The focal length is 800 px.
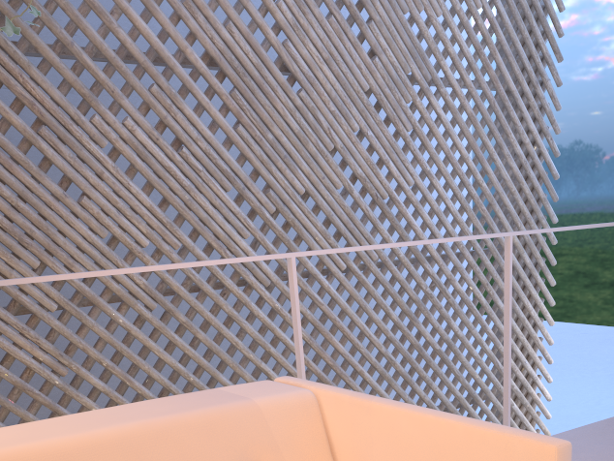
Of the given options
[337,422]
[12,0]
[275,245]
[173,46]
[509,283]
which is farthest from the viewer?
[173,46]

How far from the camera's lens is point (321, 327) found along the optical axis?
359 cm

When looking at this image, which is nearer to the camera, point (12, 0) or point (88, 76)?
point (12, 0)

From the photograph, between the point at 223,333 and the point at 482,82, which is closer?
the point at 223,333

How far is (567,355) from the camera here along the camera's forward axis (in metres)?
10.4

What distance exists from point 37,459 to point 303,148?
9.27 feet

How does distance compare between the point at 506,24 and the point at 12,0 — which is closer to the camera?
the point at 12,0

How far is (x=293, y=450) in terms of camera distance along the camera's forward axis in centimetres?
95

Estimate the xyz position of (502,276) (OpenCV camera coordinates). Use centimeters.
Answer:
(106, 23, 450)

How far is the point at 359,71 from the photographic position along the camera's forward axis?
12.4 feet

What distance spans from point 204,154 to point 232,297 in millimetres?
1579

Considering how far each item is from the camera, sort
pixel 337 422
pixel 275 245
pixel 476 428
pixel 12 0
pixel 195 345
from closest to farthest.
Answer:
pixel 476 428, pixel 337 422, pixel 12 0, pixel 195 345, pixel 275 245

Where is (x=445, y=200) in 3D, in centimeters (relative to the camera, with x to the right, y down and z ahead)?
(67, -13, 412)

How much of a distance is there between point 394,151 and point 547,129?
1.15 meters

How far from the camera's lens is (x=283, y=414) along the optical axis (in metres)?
0.96

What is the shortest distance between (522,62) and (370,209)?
128 cm

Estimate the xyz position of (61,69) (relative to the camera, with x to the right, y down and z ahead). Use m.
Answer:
(-0.77, -0.46, 2.95)

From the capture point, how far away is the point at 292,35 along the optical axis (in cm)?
355

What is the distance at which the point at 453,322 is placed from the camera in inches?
164

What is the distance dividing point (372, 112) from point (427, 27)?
556mm

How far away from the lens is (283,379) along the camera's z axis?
3.54 feet

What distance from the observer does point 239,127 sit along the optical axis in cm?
337

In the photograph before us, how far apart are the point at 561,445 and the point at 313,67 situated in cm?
303
